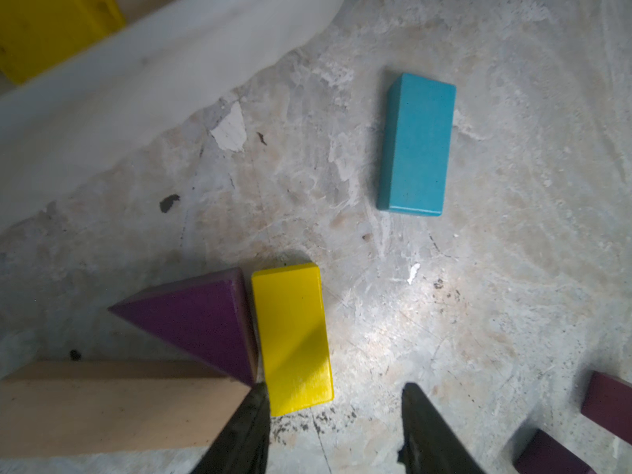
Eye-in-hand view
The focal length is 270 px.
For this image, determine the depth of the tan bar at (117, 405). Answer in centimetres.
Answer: around 11.1 centimetres
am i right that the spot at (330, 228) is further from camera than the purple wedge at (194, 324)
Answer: yep
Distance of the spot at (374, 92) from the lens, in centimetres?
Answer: around 13.4 centimetres
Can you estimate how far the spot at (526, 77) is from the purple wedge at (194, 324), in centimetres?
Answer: around 20.8 centimetres
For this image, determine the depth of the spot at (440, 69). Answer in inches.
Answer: around 5.5 inches
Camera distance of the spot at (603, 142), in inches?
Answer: around 6.2 inches
